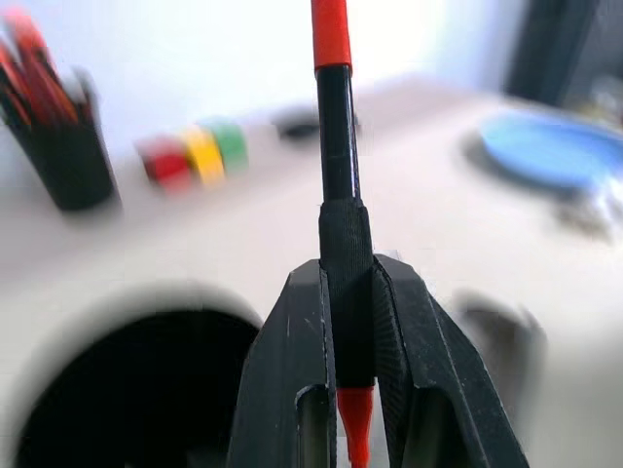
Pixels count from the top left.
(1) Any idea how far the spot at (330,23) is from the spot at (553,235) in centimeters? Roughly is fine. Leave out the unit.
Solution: 38
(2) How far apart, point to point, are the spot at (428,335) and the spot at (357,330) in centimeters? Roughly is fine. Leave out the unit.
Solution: 3
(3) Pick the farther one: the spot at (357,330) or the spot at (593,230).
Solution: spot at (593,230)
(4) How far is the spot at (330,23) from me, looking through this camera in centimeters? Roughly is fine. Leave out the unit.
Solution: 10
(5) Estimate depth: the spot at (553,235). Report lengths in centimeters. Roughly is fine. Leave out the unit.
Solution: 39
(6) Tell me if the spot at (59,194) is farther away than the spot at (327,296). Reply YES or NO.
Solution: YES
